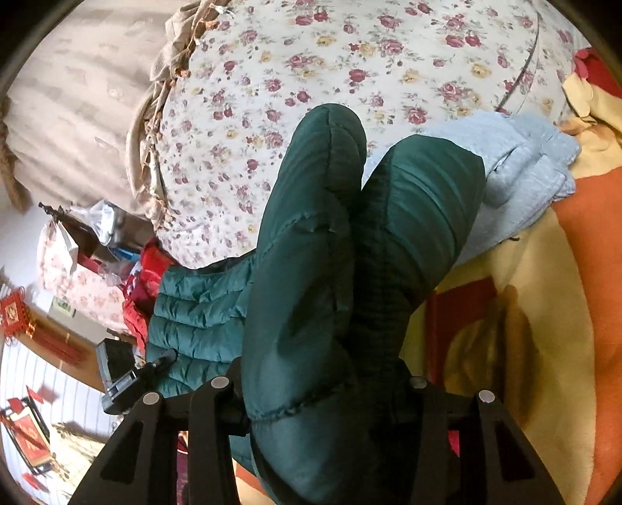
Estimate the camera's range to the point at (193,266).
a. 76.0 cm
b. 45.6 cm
a.
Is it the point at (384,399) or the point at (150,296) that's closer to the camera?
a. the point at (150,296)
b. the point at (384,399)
b.
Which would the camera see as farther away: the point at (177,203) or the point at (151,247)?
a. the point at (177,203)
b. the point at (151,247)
b.
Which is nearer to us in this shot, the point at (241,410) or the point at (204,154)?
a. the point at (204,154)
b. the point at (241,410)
b.
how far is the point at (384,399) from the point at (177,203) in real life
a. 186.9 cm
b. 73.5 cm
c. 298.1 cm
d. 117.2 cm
b.
